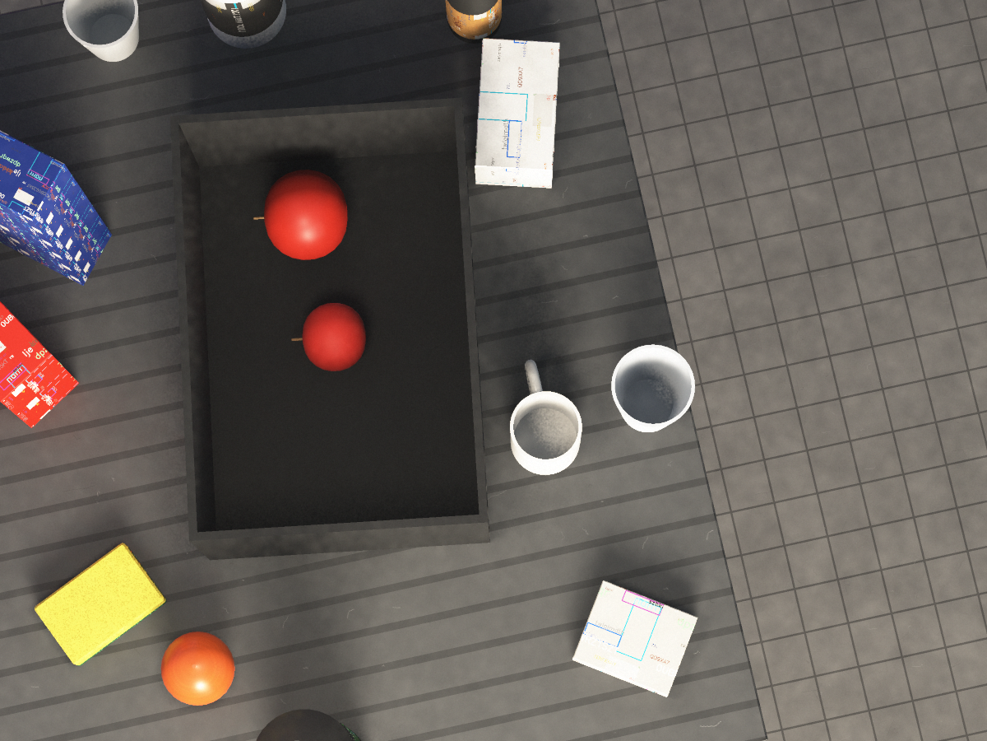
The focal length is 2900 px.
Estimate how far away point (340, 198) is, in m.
2.68
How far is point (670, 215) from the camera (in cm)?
355.3
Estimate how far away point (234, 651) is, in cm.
267.6
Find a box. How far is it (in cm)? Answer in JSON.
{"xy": [635, 638], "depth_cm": 264.7}
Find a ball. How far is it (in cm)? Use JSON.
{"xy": [197, 668], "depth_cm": 260.8}
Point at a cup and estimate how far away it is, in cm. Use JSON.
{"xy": [652, 387], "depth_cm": 270.8}
